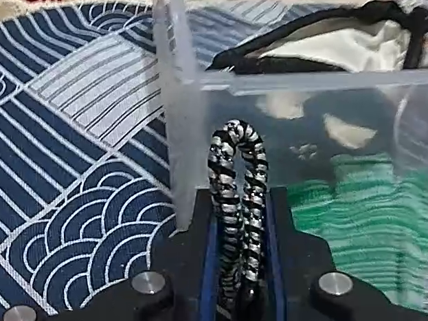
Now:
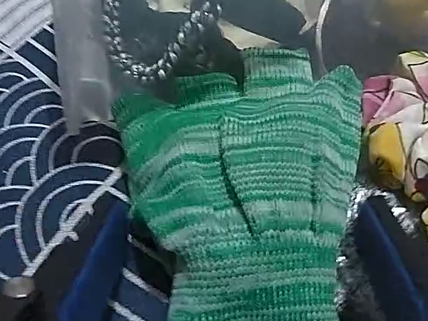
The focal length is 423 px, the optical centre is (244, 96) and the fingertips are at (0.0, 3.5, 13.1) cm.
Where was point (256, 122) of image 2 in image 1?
[351, 226]
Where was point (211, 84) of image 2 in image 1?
[308, 190]
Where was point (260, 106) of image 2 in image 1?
[351, 209]
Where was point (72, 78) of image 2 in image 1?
[188, 186]
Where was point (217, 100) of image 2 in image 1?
[314, 204]
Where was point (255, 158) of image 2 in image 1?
[352, 259]
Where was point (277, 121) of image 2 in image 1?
[369, 225]
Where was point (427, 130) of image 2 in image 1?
out of view
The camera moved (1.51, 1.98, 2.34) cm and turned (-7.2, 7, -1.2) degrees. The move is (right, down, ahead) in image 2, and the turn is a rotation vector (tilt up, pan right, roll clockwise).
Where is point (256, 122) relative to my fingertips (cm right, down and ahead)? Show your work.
Same point in image 1: (351, 226)
Lens distortion: too large to triangulate
Estimated depth: about 12.0 cm
Right of the camera = (x - centre x) * depth / focal length = (256 - 244) * 12.0 / 423 = 0.3 cm
Down from the camera = (y - centre y) * depth / focal length = (122 - 96) * 12.0 / 423 = 0.7 cm
Offset = (right, down, depth) - fingertips = (0.3, 0.7, 12.0) - (0.0, 3.5, 13.1) = (0.3, -2.8, -1.1) cm
Would the fingertips close on that exact spot? no
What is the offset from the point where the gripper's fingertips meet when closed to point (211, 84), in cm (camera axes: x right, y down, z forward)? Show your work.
Same point in image 1: (308, 190)
Lens distortion: small
With the camera's turn undone = (308, 190) rotated by (7.2, -7, 1.2) degrees = (254, 135)
Disparity in y = 135 - 84 = 51 px
Pixels from centre = 135 - 96 = 39 px
Depth = (focal length * move down - pixels from centre * move ahead) / disparity = (423 * 1.98 - 39 * 2.34) / 51 = (837.54 - 91.26) / 51 = 746.28 / 51 = 14.6 cm
Right of the camera = (x - centre x) * depth / focal length = (211 - 244) * 14.6 / 423 = -1.1 cm
Down from the camera = (y - centre y) * depth / focal length = (84 - 96) * 14.6 / 423 = -0.4 cm
Offset = (right, down, depth) - fingertips = (-1.1, -0.4, 14.6) - (0.0, 3.5, 13.1) = (-1.1, -3.9, 1.5) cm
Would the fingertips close on that exact spot? no
